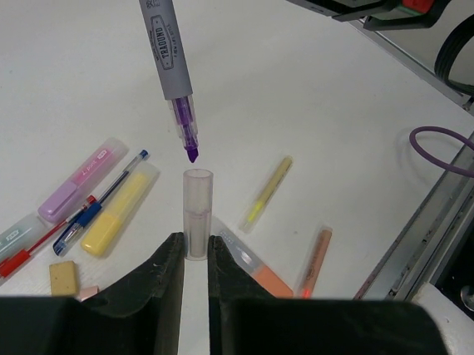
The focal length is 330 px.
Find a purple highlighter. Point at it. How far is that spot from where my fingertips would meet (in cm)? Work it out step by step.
Where the fingertips would meet: pixel (195, 241), depth ≈ 14.9 cm
Purple highlighter: pixel (74, 190), depth ≈ 33.5 cm
Ahead = object depth - fingertip depth = 33.5 - 14.9 = 18.6 cm
Right of the fingertips ≈ -13.2 cm
Down from the fingertips ≈ -3.1 cm
Straight-line distance = √(ahead² + right² + down²) = √(18.6² + (-13.2)² + (-3.1)²) = 23.0 cm
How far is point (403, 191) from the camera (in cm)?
41.7
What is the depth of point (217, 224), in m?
0.357
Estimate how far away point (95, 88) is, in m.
0.409
